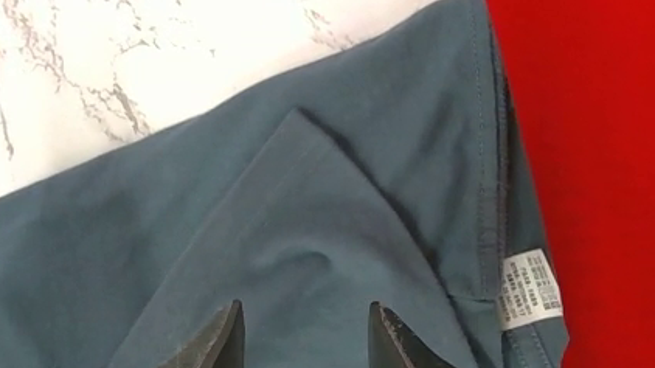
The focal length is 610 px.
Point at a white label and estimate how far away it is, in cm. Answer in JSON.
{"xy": [530, 291], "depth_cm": 23.2}
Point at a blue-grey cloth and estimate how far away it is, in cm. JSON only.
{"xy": [357, 180], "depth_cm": 24.1}
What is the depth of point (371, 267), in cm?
23.8
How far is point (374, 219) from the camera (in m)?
0.24
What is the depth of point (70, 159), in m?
0.31
